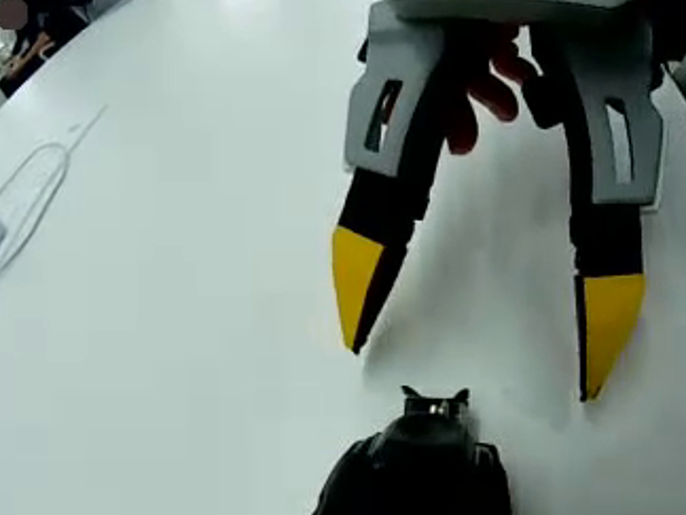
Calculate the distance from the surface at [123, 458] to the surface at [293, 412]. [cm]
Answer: Roughly 9.6 centimeters
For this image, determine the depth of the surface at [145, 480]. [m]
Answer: Roughly 0.179 meters
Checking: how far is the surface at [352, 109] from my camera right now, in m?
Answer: Roughly 0.156 meters
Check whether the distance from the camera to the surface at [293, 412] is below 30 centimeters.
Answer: Yes
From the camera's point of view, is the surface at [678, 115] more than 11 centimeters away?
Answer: Yes
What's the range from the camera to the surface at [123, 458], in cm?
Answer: Roughly 18.9 centimeters
